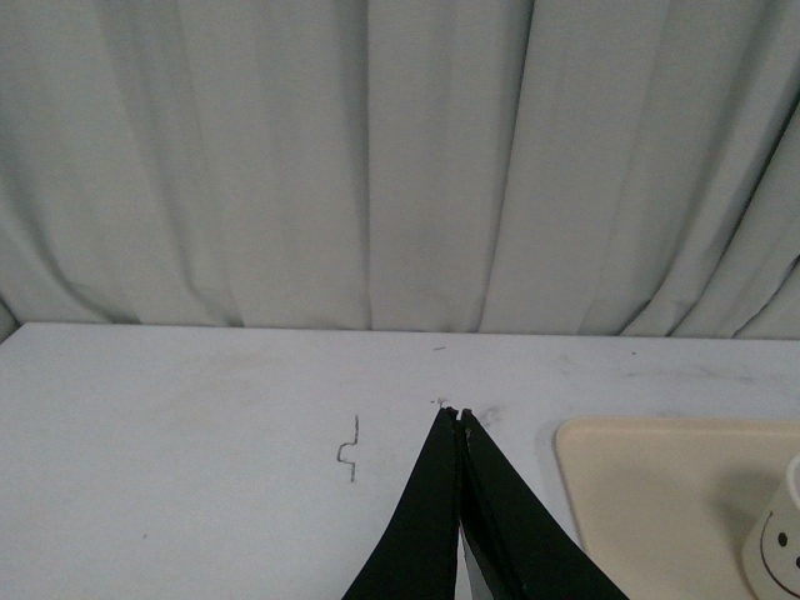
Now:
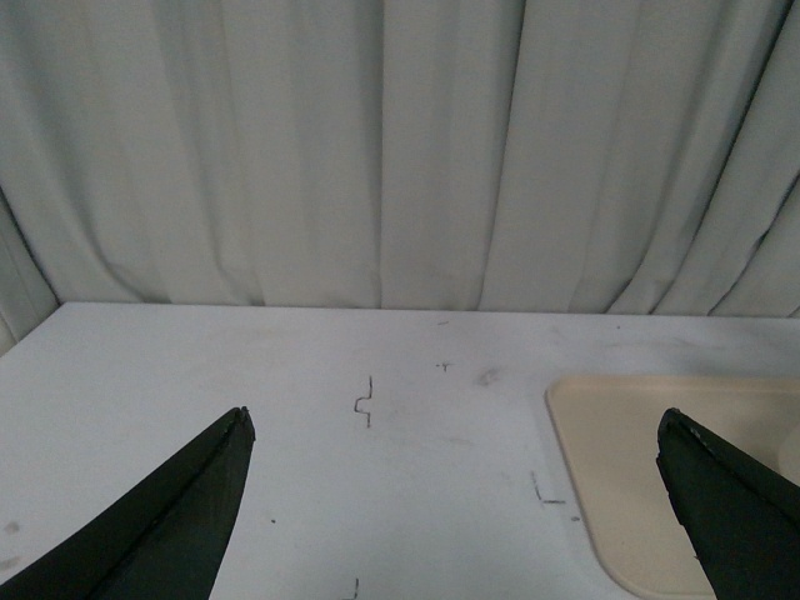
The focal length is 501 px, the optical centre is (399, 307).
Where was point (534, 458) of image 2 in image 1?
hidden
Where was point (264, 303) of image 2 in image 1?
[243, 324]
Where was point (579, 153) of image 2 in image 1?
[596, 165]
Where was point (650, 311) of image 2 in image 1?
[669, 333]
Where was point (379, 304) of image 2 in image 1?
[369, 325]
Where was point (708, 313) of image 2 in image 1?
[733, 335]
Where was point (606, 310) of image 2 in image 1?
[621, 332]
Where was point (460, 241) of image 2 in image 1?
[459, 261]
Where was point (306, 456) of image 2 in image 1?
[280, 520]
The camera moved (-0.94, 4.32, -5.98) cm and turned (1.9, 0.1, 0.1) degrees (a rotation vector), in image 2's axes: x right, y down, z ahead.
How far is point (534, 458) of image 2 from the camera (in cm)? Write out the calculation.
In image 1: hidden, so can't triangulate
Estimated depth ≈ 42.1 cm
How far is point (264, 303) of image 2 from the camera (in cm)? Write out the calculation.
In image 1: (243, 324)
Lens distortion: small
Without the rotation = (243, 324) rotated by (-1.9, -0.1, -0.1) degrees = (242, 341)
Parallax in y = 341 - 303 = 38 px
Pixels from centre = 341 - 307 = 34 px
Depth = (focal length · move down - pixels from centre · move ahead) / parallax = (501 · 4.32 - 34 · (-5.98)) / 38 = (2164.32 - (-203.32)) / 38 = 2367.64 / 38 = 62.3 cm
